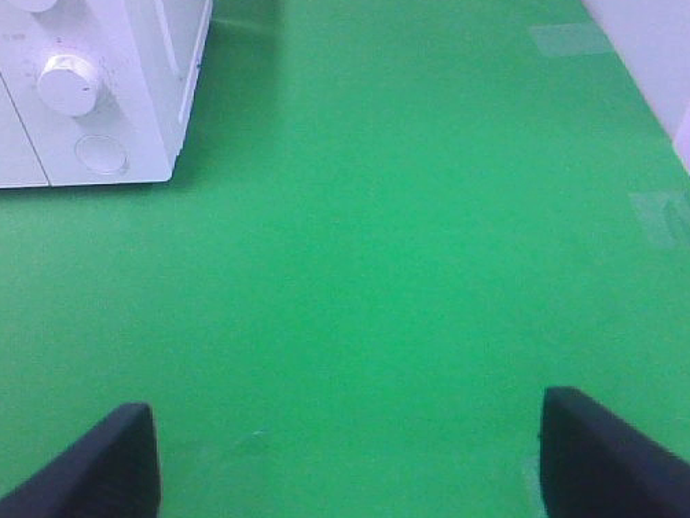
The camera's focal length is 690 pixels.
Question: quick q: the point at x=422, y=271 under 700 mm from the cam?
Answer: yes

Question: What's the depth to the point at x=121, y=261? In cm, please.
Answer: 49.1 cm

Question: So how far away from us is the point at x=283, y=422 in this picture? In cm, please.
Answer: 40.5 cm

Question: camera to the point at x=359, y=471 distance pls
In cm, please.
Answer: 38.4 cm

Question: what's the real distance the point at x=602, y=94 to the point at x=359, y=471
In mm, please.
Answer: 423 mm

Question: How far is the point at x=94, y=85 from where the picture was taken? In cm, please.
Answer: 44.2 cm

